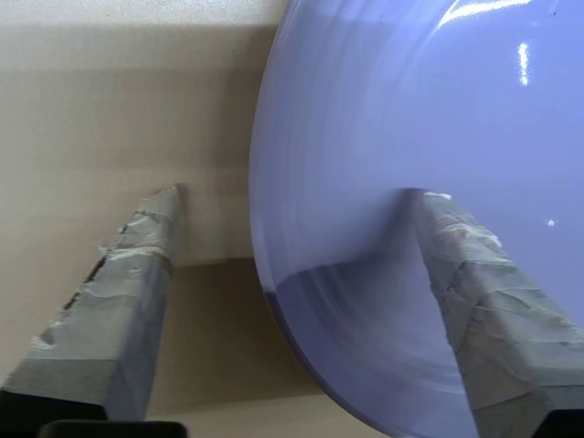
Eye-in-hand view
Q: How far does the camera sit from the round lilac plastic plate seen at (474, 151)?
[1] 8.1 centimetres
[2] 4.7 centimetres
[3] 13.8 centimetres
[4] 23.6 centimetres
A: [3] 13.8 centimetres
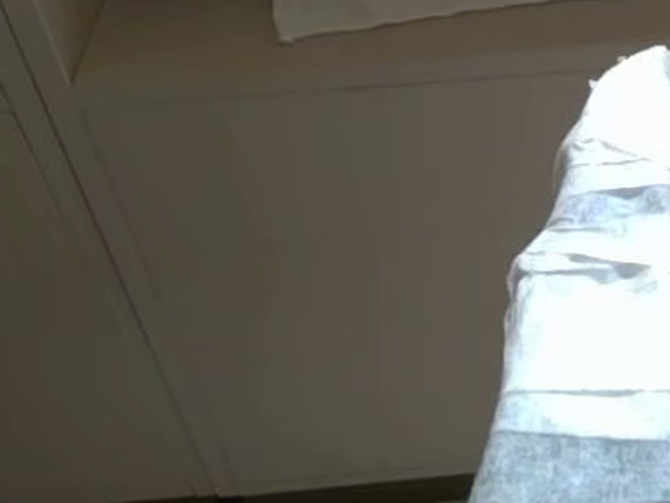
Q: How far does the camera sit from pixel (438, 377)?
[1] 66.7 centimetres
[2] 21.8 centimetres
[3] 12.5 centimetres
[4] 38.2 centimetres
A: [1] 66.7 centimetres
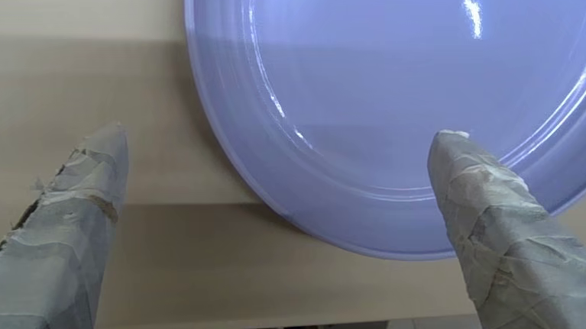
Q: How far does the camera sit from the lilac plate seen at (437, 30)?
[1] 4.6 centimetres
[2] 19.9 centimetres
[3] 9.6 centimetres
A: [2] 19.9 centimetres
